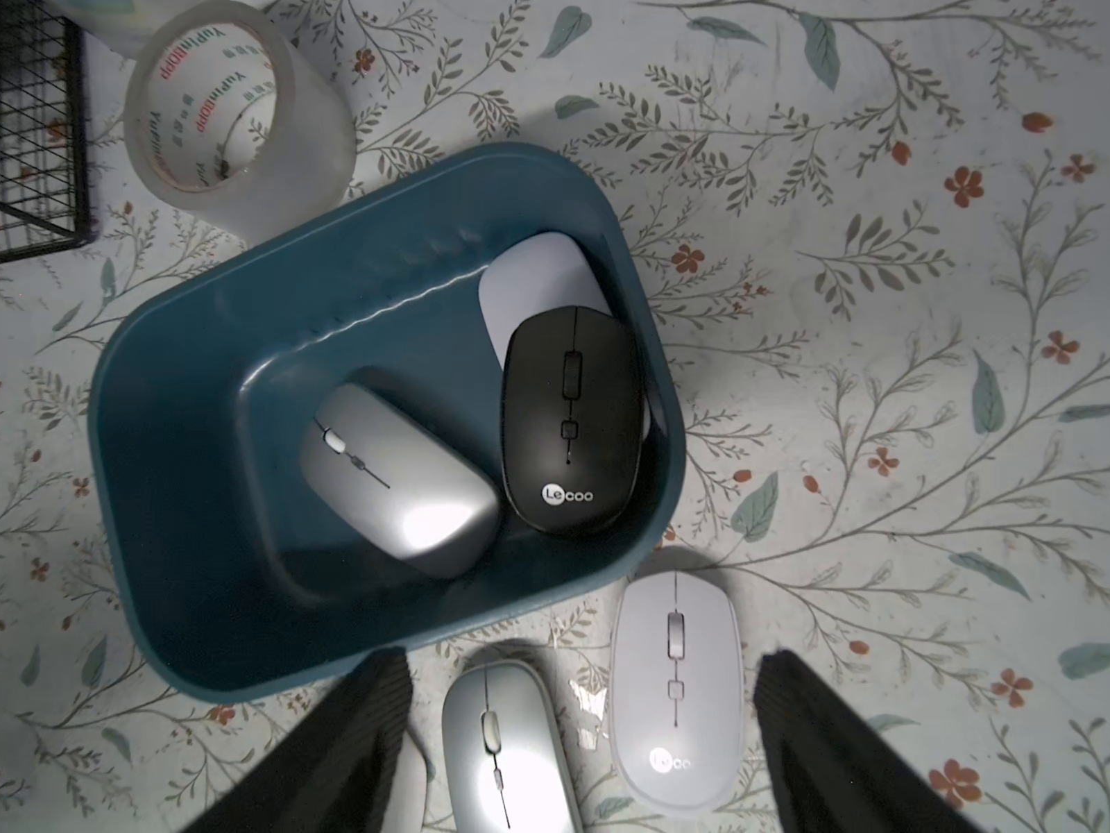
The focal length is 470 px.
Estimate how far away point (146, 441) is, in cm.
21.9
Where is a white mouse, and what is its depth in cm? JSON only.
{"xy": [673, 689], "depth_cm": 20.0}
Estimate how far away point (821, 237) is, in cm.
22.4
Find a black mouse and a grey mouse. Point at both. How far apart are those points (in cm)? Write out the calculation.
Black mouse: at (572, 391), depth ~ 17.9 cm
Grey mouse: at (396, 484), depth ~ 22.1 cm
Difference across the image ~ 9.3 cm
Depth difference = 22.1 - 17.9 = 4.2 cm
Total distance = sqrt(difference across the image**2 + depth difference**2) = sqrt(9.3**2 + 4.2**2) = 10.2 cm
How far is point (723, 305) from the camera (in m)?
0.230
